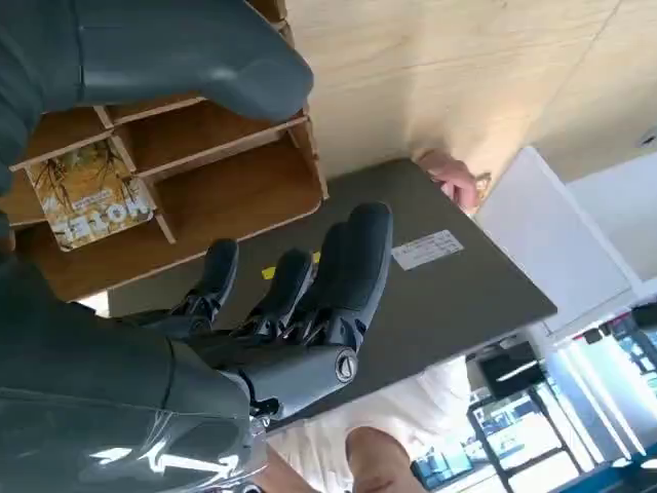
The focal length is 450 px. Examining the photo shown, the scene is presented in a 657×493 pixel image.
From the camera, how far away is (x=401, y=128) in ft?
1.575

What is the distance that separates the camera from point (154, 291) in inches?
15.46

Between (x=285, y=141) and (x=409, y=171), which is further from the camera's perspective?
(x=409, y=171)

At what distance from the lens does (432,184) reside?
48.6 cm

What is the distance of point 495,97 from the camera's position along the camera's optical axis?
49.8cm

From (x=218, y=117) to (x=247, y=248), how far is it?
19.1 cm

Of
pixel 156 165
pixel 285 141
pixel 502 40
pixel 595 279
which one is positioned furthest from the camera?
pixel 595 279

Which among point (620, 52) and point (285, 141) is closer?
point (285, 141)

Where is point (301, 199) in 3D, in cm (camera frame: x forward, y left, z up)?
(28.7, 1.8, 3.0)

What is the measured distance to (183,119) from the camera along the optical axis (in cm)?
25.1

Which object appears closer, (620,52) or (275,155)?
(275,155)

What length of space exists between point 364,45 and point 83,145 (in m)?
0.234

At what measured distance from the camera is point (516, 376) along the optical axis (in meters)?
3.201

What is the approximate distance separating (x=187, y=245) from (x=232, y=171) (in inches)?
2.47

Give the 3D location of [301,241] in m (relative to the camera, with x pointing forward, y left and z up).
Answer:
(0.430, 0.027, 0.004)

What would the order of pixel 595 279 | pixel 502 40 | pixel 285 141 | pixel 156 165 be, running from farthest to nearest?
pixel 595 279
pixel 502 40
pixel 285 141
pixel 156 165

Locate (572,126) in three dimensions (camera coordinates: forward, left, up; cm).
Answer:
(65.0, -35.1, 17.2)

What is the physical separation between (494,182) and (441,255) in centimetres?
35.1

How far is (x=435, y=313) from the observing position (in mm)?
365

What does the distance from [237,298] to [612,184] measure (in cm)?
78.3

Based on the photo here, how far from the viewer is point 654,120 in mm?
764

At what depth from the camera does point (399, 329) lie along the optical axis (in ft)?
1.168

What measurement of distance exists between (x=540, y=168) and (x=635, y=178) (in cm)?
37.9
